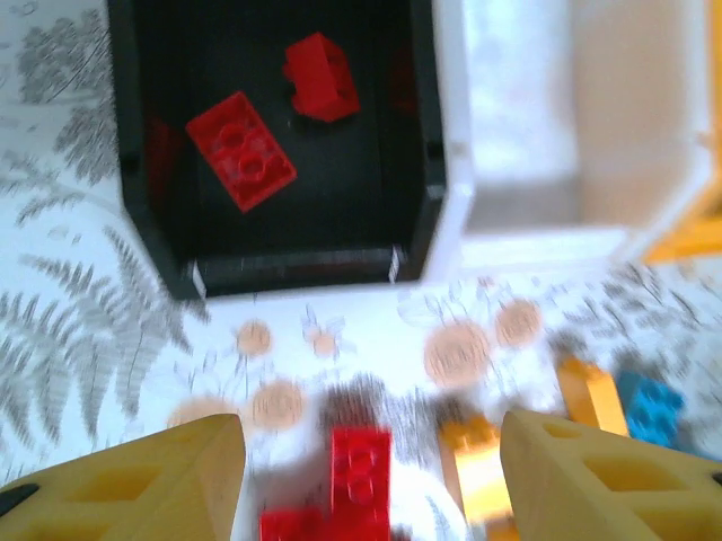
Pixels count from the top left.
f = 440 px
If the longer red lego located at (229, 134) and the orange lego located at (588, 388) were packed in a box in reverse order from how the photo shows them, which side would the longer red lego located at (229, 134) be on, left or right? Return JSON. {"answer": "right"}
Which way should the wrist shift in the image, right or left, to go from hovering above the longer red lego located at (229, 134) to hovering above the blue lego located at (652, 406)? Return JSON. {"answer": "right"}
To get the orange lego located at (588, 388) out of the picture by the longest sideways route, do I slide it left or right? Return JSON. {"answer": "left"}
